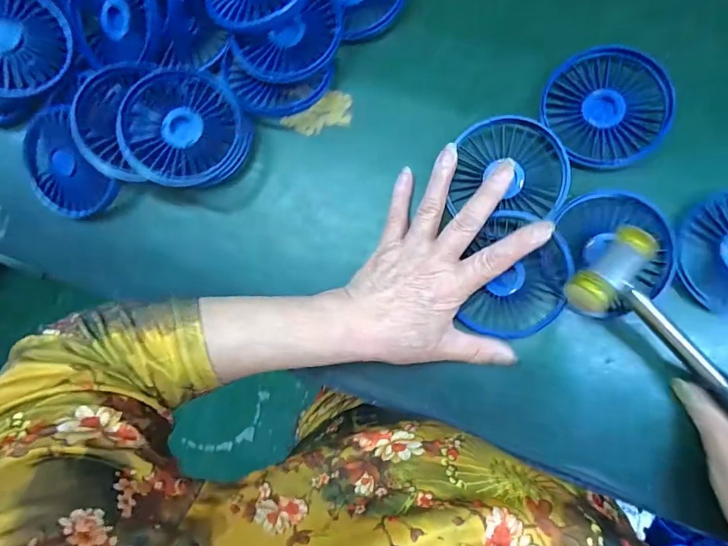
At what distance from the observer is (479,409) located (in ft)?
1.052

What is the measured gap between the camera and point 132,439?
0.220m

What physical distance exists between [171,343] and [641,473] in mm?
336

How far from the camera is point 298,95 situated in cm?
33.0

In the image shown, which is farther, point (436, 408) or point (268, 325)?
point (436, 408)

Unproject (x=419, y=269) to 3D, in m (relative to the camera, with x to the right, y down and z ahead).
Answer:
(0.039, -0.003, 0.284)

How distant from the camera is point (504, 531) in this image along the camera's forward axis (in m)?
0.214

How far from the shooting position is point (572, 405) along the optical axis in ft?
0.997

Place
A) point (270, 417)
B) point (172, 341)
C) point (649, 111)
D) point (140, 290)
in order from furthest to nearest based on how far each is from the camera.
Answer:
point (270, 417) → point (140, 290) → point (649, 111) → point (172, 341)

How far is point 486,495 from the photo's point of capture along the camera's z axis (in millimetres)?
229

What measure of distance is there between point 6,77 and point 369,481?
41.0cm

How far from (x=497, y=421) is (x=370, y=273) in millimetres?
154

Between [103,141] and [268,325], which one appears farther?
[103,141]

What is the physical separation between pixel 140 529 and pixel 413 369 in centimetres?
20.0

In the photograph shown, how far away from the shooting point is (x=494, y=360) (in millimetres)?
291

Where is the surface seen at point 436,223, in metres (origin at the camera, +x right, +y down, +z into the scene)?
(0.053, -0.036, 0.298)

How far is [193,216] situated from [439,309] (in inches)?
8.74

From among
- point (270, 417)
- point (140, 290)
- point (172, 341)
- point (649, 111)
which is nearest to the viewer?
point (172, 341)

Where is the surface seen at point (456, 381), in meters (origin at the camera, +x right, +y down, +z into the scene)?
(0.074, 0.086, 0.324)

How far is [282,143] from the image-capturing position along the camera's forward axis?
1.133 ft

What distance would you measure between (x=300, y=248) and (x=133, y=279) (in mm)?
138

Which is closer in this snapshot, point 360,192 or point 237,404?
point 360,192

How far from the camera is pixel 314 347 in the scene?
0.269 meters
